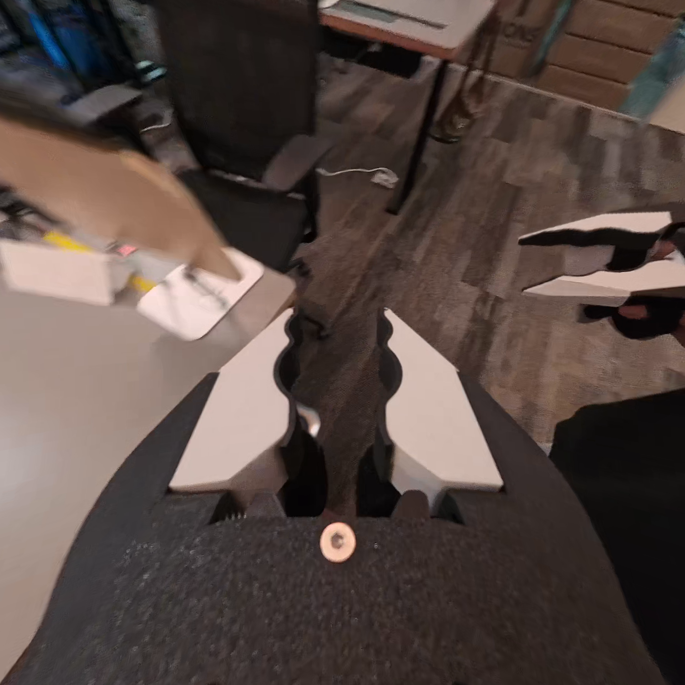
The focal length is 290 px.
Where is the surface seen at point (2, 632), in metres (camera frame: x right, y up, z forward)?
(-0.437, -0.373, 0.370)

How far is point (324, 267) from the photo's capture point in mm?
1554

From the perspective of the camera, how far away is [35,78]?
222.4 cm

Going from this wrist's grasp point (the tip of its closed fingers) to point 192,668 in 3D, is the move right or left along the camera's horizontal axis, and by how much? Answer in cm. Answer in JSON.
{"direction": "left", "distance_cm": 2.0}

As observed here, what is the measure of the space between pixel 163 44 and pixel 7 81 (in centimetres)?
276.3

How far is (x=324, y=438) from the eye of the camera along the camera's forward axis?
3.802 ft

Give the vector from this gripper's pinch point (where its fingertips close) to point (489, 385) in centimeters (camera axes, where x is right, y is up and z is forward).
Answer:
(66.8, -20.8, 115.5)

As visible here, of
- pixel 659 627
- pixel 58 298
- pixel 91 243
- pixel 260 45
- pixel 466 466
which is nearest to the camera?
pixel 466 466

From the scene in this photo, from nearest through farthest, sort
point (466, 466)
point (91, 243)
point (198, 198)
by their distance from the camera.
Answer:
point (466, 466) < point (91, 243) < point (198, 198)

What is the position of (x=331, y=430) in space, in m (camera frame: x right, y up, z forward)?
(-0.044, -0.358, 1.175)

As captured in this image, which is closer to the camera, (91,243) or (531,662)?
(531,662)

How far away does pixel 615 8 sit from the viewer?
2.119m

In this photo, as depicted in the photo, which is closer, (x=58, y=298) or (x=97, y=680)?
(x=97, y=680)

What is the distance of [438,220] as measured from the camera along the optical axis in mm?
1776

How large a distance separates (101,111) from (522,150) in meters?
2.608

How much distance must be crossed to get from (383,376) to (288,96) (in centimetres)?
94.7

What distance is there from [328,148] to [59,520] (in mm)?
878

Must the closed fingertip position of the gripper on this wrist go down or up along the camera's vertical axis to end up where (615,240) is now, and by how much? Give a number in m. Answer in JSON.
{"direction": "up", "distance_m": 0.071}

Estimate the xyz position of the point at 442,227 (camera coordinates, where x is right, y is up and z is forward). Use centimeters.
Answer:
(60.7, 69.8, 174.9)

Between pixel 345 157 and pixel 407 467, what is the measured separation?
92.45 inches

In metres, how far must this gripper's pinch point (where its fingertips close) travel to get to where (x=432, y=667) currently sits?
0.129

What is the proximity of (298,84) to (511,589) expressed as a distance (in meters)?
1.001

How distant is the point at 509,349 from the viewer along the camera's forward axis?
1398mm

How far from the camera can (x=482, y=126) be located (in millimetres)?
2302

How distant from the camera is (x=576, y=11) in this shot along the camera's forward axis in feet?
7.231

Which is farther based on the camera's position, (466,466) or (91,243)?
(91,243)

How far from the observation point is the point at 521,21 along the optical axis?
2.420 m
